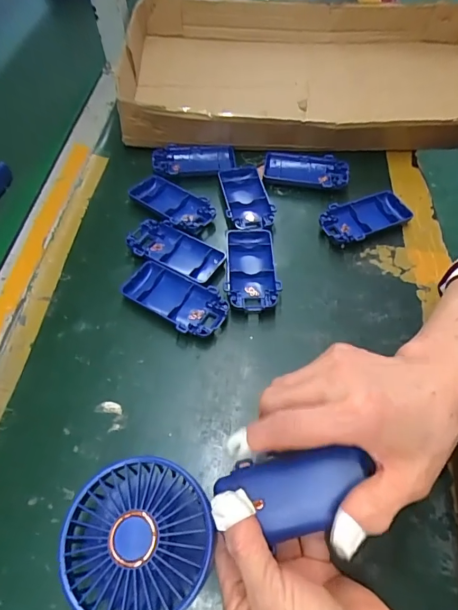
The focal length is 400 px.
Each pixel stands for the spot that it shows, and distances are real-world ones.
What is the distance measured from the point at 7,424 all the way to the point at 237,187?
0.32 meters

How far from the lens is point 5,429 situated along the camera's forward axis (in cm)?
30.3

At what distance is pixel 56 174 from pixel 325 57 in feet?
1.58

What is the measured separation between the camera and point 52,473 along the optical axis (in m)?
0.29

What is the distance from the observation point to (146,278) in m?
0.38

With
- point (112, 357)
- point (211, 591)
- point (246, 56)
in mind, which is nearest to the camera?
point (211, 591)

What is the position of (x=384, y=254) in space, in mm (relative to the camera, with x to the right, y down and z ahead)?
(156, -51, 406)

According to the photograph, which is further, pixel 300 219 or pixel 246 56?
pixel 246 56

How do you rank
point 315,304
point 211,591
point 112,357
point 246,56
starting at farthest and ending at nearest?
point 246,56, point 315,304, point 112,357, point 211,591

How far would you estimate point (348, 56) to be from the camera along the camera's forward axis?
0.67 m

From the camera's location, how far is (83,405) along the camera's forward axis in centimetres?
31.5

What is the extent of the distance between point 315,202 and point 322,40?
0.38 metres

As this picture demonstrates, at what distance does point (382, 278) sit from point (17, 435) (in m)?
0.34

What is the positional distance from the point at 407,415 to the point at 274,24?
69.0 cm

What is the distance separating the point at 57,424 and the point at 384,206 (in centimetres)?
37.7

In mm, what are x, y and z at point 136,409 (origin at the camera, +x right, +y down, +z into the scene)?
(-72, 81, 314)

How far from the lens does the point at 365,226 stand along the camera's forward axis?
417 millimetres

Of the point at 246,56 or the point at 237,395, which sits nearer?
the point at 237,395

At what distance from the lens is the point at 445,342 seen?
0.25m

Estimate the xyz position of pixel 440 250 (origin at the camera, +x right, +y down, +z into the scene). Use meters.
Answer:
(0.214, -0.055, 0.409)

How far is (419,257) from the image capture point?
15.97 inches

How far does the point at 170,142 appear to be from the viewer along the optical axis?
48.8 cm

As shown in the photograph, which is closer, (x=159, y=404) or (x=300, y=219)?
(x=159, y=404)
